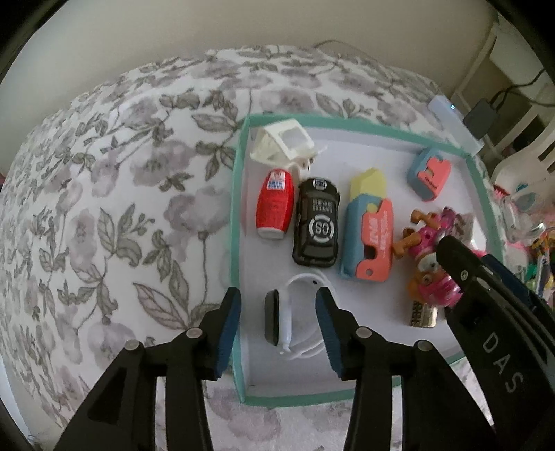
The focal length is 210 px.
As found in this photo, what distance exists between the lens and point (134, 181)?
0.610ft

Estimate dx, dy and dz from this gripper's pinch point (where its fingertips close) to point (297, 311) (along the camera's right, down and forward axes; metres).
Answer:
(0.016, 0.020, 0.023)

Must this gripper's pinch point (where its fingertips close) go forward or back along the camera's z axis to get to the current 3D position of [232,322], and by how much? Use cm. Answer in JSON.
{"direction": "back", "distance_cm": 3.5}

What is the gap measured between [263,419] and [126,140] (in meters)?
0.337

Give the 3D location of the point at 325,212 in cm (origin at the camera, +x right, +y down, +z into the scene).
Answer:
(3.4, -1.8, 14.5)

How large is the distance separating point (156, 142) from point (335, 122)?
0.198m

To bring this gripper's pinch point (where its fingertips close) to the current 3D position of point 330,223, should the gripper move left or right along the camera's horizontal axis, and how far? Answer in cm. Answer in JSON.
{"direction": "right", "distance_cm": 3.7}

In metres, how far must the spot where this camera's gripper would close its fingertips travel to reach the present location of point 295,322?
0.038

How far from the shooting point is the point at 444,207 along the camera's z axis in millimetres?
177

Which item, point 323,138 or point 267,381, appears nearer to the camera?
point 267,381

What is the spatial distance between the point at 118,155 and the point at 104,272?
144mm

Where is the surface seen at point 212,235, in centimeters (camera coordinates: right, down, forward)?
(-5.3, -0.2, 17.2)

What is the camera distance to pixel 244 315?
15.2 centimetres

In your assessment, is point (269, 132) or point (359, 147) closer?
point (269, 132)

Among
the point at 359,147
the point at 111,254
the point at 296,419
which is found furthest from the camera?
the point at 359,147

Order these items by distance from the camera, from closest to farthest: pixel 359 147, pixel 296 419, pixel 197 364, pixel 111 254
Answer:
pixel 197 364 < pixel 296 419 < pixel 111 254 < pixel 359 147

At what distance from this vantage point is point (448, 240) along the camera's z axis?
95 mm

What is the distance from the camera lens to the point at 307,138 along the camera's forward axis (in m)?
0.175

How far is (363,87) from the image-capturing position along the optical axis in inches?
9.44

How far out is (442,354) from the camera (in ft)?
0.464

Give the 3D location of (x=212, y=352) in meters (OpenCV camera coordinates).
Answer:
(-0.024, 0.042, 0.069)

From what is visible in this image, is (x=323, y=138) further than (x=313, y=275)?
Yes

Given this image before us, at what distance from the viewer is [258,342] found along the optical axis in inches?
5.79

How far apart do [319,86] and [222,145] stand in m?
0.164

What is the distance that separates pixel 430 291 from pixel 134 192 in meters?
0.274

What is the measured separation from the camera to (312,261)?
14.7cm

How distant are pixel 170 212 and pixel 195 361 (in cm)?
14.8
